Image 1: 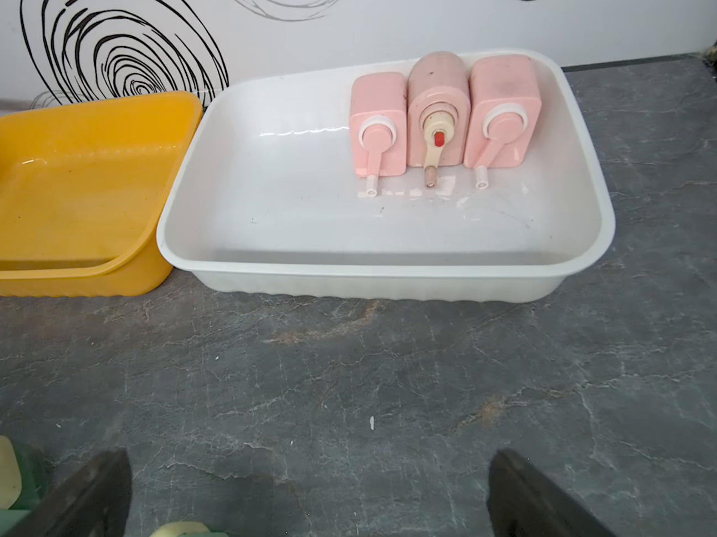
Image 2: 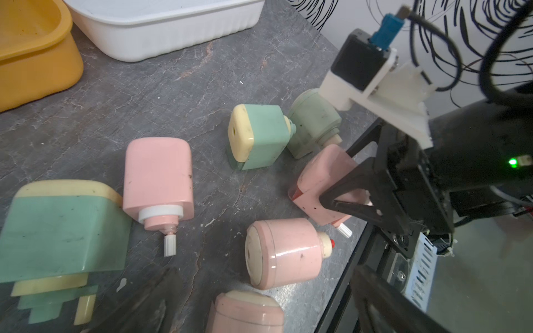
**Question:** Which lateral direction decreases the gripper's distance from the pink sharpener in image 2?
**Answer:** left

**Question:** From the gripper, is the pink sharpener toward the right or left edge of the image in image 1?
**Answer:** right

